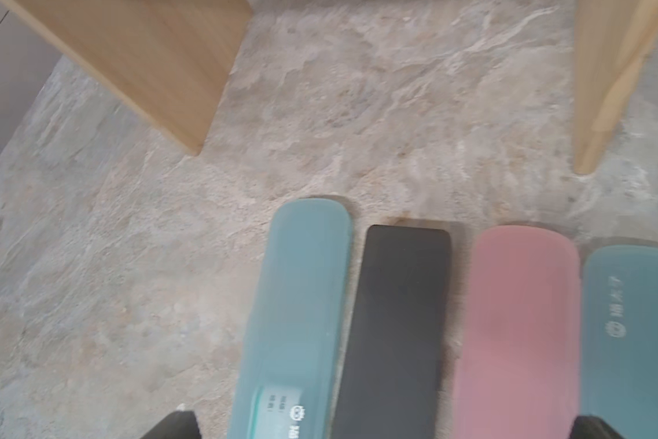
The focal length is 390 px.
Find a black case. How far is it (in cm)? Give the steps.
Location: (384, 418)
Endpoints: (342, 377), (438, 388)
Apparent size = sqrt((438 - 342)^2 + (388 - 377)^2) = 97 px
Physical size ≈ 7.0 cm
Distance = focal length * physical size / apparent size = 390 * 7.0 / 97 = 28.1 cm
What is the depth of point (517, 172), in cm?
33.1
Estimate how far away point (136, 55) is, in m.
0.351
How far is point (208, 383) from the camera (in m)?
0.338
